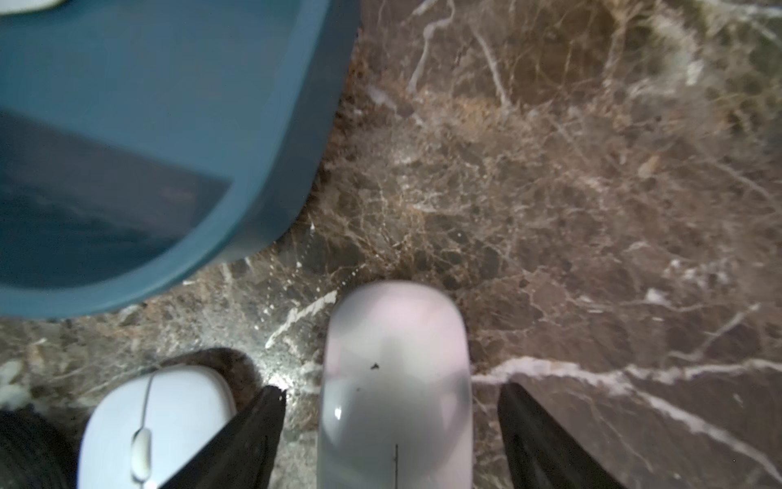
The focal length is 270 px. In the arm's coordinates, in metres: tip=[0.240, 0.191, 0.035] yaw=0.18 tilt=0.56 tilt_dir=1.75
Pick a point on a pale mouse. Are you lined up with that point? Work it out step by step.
Pale mouse: pixel (397, 381)
Going straight down, the gripper lands at: (389, 398)
Offset right in the picture ≈ 0.003 m
Offset up in the picture ≈ 0.006 m
Picture right, in the arm's axes = (cos(yaw), sin(yaw)) = (cos(0.18), sin(0.18)) = (0.984, 0.179)
Picture up, in the arm's axes = (-sin(yaw), cos(yaw)) = (-0.179, 0.984)
Move = offset right * picture right + offset up * picture up = 0.003 * (0.984, 0.179) + 0.006 * (-0.179, 0.984) = (0.002, 0.006) m
New position = tip + move = (0.240, 0.191) + (0.002, 0.006) = (0.242, 0.197) m
Length of the move = sqrt(0.002^2 + 0.006^2) = 0.006 m
Lined up (within 0.02 m)? 0.006 < 0.02, so yes
